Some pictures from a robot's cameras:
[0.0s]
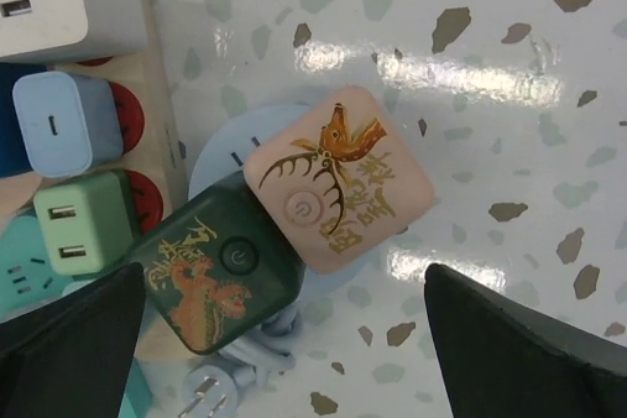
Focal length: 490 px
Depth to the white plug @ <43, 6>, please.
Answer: 17.5 cm
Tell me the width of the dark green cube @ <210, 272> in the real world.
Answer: 5.9 cm
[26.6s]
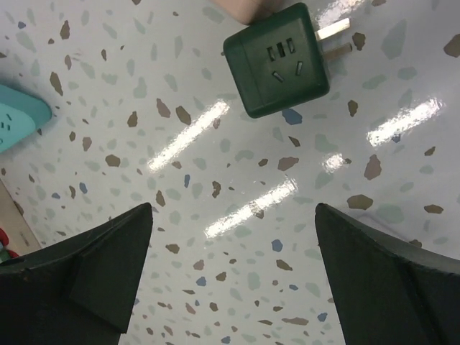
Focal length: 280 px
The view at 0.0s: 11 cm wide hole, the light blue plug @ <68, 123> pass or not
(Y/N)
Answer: Y
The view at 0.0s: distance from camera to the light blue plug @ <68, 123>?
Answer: 20.0 cm
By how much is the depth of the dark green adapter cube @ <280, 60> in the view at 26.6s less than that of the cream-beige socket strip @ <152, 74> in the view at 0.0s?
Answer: 7.4 cm
